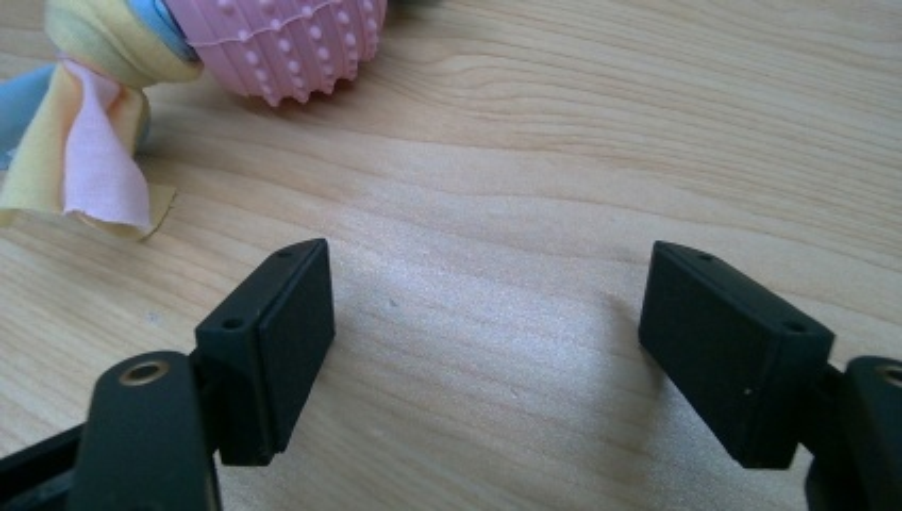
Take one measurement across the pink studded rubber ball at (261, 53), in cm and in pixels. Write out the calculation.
Physical size ≈ 4.3 cm
Endpoints: (196, 53), (375, 53)
Size in the image = 375 − 196 = 179 px
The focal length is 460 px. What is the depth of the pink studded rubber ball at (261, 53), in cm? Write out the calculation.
Depth = focal length × physical size ÷ size in the image = 460 × 4.3 ÷ 179 = 11.1 cm
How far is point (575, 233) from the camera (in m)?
0.12
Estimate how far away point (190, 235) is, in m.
0.12
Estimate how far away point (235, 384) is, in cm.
6.3
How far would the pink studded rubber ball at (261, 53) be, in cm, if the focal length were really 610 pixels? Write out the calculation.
Depth = focal length × physical size ÷ size in the image = 610 × 4.3 ÷ 179 = 14.7 cm
